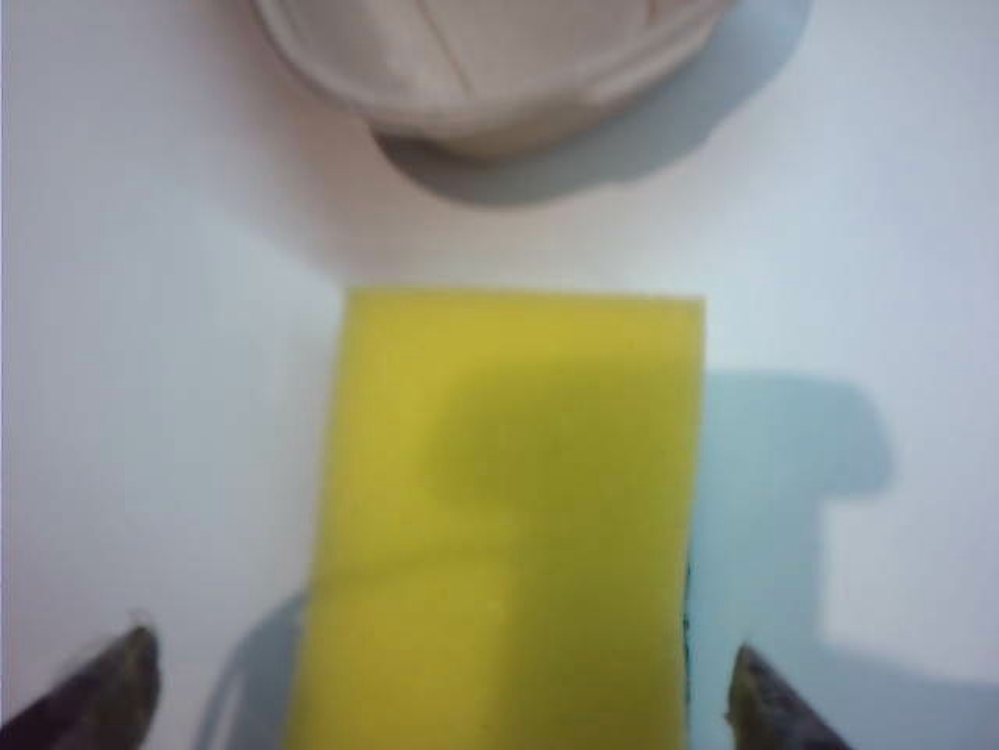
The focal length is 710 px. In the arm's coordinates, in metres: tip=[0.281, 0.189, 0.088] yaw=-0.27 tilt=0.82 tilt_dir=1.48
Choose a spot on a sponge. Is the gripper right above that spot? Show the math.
Sponge: pixel (497, 602)
Spot straight below the gripper: (483, 632)
Error right in the picture ≈ 0.002 m
Error up in the picture ≈ 0.005 m
Picture right, in the arm's axes = (cos(yaw), sin(yaw)) = (cos(-0.27), sin(-0.27)) = (0.964, -0.267)
Picture up, in the arm's axes = (-sin(yaw), cos(yaw)) = (0.267, 0.964)
Move = error right * picture right + error up * picture up = 0.002 * (0.964, -0.267) + 0.005 * (0.267, 0.964) = (0.003, 0.004) m
Target = tip + move = (0.281, 0.189) + (0.003, 0.004) = (0.284, 0.193) m
Distance to move = sqrt(0.003^2 + 0.004^2) = 0.005 m
Lined up (within 0.02 m)? 0.005 < 0.02, so yes
